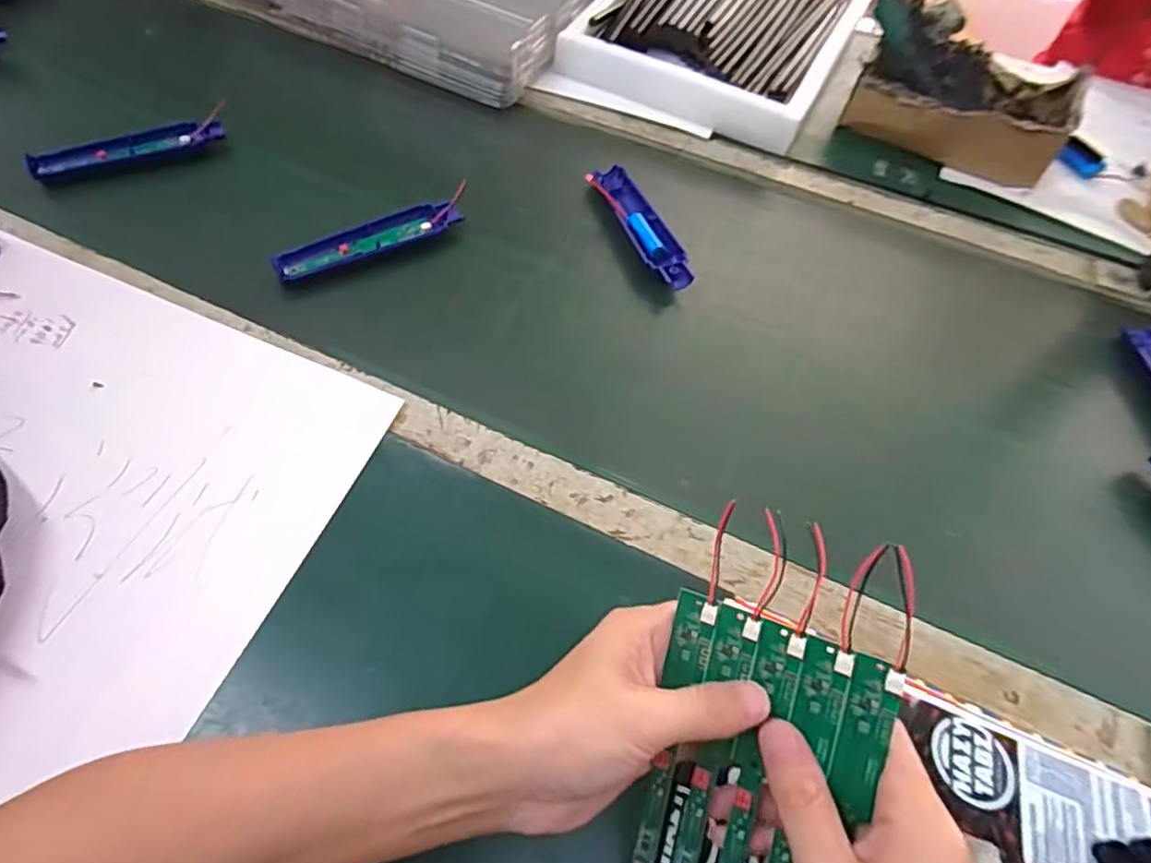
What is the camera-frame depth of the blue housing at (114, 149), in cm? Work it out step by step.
Opposite edges: (28, 172), (226, 131)
Actual size parallel to the image plane ≈ 19.6 cm
Apparent size = √((226 − 28)² + (172 − 131)²) = 202 px
Focal length ≈ 650 px
Depth = focal length × actual size / apparent size = 650 × 19.6 / 202 = 63.1 cm
